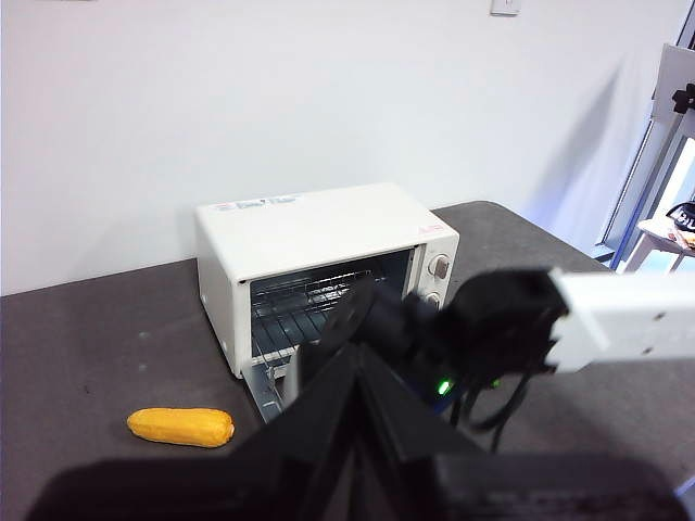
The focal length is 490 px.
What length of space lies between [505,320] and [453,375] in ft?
0.182

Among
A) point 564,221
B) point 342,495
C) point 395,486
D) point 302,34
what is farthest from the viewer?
point 564,221

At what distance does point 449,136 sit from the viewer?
118.9 centimetres

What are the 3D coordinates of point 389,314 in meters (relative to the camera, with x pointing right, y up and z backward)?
(0.024, -0.038, -0.353)

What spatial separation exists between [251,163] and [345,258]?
388mm

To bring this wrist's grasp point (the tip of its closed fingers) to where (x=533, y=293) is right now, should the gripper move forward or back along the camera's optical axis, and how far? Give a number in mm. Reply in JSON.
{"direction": "forward", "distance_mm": 219}

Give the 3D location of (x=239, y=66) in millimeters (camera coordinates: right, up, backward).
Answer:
(-201, 336, -855)

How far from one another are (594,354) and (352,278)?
0.556 metres

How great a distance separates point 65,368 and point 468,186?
3.294 feet

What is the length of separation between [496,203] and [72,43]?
3.387ft

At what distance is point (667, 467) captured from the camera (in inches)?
26.54

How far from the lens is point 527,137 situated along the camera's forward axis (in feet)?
4.413

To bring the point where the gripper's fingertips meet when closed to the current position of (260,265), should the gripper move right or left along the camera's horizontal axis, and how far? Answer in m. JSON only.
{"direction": "left", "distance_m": 0.124}

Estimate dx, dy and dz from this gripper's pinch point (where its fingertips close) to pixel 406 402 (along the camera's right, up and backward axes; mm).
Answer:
(9, 2, 27)

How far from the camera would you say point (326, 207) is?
0.784 meters

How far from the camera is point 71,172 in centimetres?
79.9

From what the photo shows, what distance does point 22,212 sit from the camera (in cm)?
79.0

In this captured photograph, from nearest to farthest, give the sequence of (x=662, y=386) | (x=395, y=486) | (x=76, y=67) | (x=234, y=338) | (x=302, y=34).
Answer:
(x=395, y=486) → (x=234, y=338) → (x=76, y=67) → (x=662, y=386) → (x=302, y=34)

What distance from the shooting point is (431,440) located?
0.270ft

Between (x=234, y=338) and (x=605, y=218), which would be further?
(x=605, y=218)

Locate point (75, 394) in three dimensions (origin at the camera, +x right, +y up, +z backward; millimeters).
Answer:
(-388, -185, -686)

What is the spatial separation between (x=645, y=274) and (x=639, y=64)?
1.356m

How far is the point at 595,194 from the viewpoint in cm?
168.6

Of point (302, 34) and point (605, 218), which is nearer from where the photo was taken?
point (302, 34)

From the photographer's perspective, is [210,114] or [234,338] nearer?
[234,338]

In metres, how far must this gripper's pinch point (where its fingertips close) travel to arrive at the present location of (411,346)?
0.234

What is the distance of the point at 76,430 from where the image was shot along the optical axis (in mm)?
639
